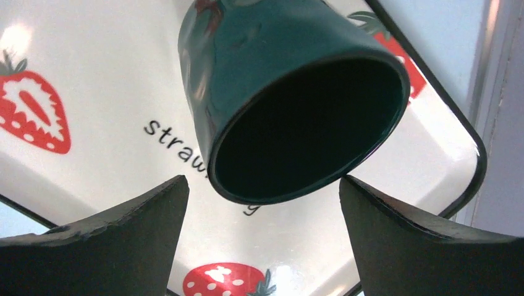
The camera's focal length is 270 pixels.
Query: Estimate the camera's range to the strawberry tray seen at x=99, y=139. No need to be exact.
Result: 7 inches
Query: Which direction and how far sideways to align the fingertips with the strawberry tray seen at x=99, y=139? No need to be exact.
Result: left by 5 inches
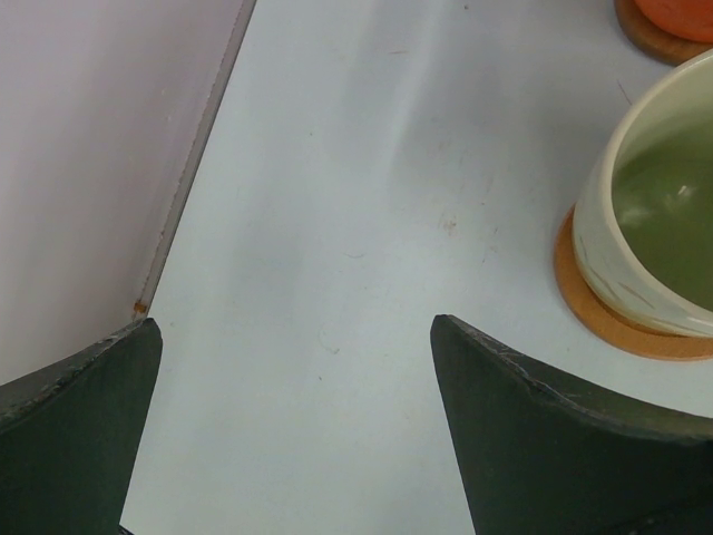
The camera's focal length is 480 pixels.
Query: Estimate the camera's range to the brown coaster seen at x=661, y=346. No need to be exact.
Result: 8 inches
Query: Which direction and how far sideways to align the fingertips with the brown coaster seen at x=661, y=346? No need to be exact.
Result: right by 6 inches
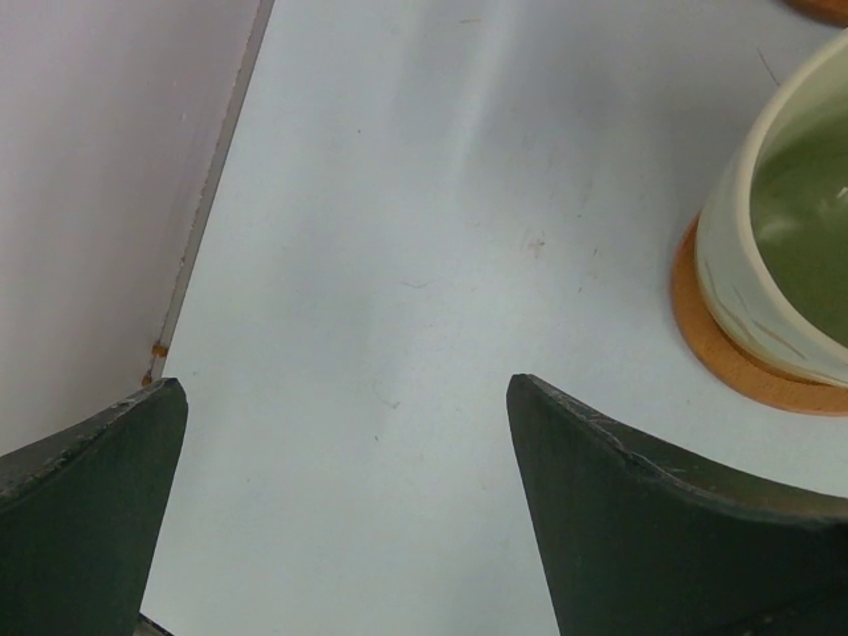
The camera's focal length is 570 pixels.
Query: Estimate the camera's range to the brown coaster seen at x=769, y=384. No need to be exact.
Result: 8 inches
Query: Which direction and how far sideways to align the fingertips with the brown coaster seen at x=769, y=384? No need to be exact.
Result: right by 6 inches
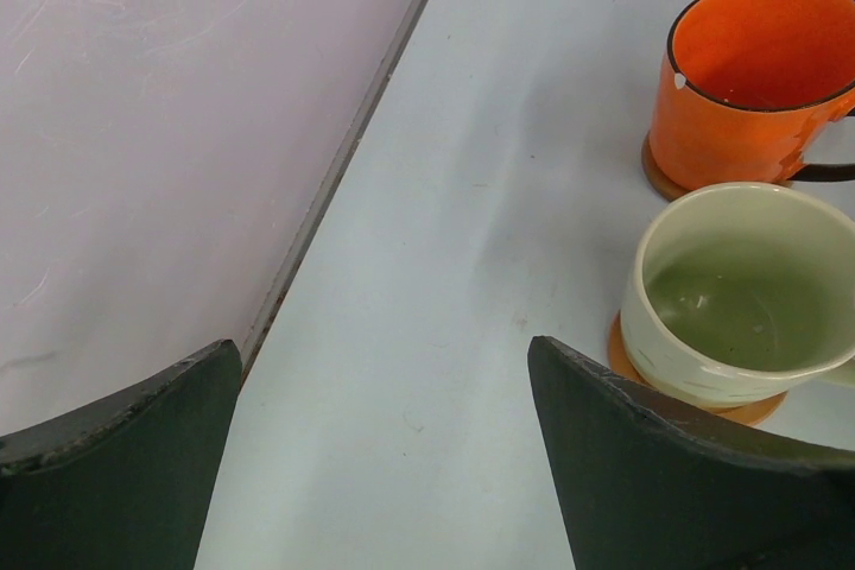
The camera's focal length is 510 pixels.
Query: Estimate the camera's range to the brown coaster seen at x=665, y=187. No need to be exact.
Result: 13 inches
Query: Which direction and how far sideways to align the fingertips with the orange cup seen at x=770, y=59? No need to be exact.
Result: right by 9 inches
